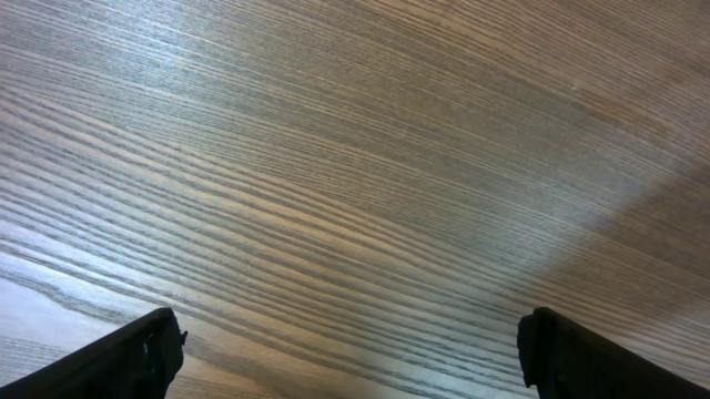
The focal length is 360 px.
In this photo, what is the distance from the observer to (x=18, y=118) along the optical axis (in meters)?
0.205

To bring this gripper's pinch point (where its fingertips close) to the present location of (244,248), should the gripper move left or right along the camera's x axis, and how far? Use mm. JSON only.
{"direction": "left", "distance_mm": 72}

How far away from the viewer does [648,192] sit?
0.269 meters

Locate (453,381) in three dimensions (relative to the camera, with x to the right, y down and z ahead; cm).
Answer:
(7.5, 13.9, 27.5)

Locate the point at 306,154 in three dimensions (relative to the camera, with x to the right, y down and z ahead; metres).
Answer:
(-0.032, -0.030, 0.231)

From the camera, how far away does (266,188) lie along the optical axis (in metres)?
0.231

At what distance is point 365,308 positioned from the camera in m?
0.255

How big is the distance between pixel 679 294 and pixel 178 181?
1.277 feet

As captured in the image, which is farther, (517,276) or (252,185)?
(517,276)

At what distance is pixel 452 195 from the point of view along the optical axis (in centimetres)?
24.8

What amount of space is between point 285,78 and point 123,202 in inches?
4.97

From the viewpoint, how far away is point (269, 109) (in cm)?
22.3

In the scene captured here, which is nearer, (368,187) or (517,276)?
(368,187)

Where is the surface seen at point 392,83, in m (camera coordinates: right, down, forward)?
(0.023, -0.075, 0.230)

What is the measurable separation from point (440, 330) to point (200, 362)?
172mm

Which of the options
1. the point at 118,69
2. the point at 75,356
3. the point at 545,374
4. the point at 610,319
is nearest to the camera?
the point at 75,356

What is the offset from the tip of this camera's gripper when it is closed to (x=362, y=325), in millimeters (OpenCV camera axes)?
(5, 55, 162)

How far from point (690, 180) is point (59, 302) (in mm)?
453

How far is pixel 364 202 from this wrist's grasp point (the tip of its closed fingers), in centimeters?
15.0

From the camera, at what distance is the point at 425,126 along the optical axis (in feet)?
0.779

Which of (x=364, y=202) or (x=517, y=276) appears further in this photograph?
(x=517, y=276)

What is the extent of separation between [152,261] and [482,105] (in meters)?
0.238

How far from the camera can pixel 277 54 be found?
0.218 m

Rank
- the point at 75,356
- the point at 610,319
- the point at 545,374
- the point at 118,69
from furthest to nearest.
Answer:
the point at 610,319 → the point at 118,69 → the point at 545,374 → the point at 75,356

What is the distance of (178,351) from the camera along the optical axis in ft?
0.317

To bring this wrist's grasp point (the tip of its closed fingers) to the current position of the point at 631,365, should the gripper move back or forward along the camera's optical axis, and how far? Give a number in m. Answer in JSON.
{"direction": "back", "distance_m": 0.031}
